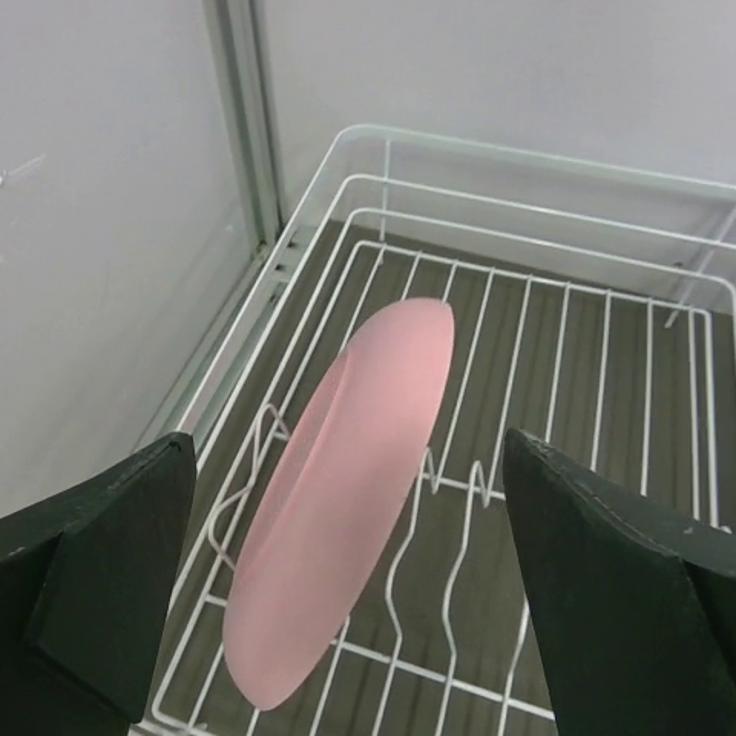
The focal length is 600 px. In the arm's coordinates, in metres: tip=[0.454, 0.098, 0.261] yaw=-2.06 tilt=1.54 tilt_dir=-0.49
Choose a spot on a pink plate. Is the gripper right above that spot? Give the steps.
Pink plate: pixel (345, 471)
Where the gripper would land: (347, 547)
Offset right in the picture ≈ -0.001 m
Offset up in the picture ≈ 0.022 m
Picture right, in the arm's axes = (cos(yaw), sin(yaw)) = (cos(-2.06), sin(-2.06)) = (-0.470, -0.883)
Picture up, in the arm's axes = (-sin(yaw), cos(yaw)) = (0.883, -0.470)
Move = offset right × picture right + offset up × picture up = -0.001 × (-0.470, -0.883) + 0.022 × (0.883, -0.470) = (0.020, -0.009) m
Goal = tip + move = (0.454, 0.098) + (0.020, -0.009) = (0.474, 0.089) m
Distance to move = √(0.020² + (-0.009)²) = 0.022 m
Lined up (within 0.02 m)? 0.022 ≥ 0.02, so no
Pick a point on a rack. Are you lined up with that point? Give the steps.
Rack: pixel (646, 359)
Where the gripper would land: (347, 547)
Offset right in the picture ≈ 0.218 m
Offset up in the picture ≈ 0.205 m
Picture right, in the arm's axes = (cos(yaw), sin(yaw)) = (cos(-2.06), sin(-2.06)) = (-0.470, -0.883)
Picture up, in the arm's axes = (-sin(yaw), cos(yaw)) = (0.883, -0.470)
Move = offset right × picture right + offset up × picture up = 0.218 × (-0.470, -0.883) + 0.205 × (0.883, -0.470) = (0.079, -0.289) m
Goal = tip + move = (0.454, 0.098) + (0.079, -0.289) = (0.533, -0.191) m
Distance to move = √(0.079² + (-0.289)²) = 0.300 m
Lined up (within 0.02 m)? 0.300 ≥ 0.02, so no
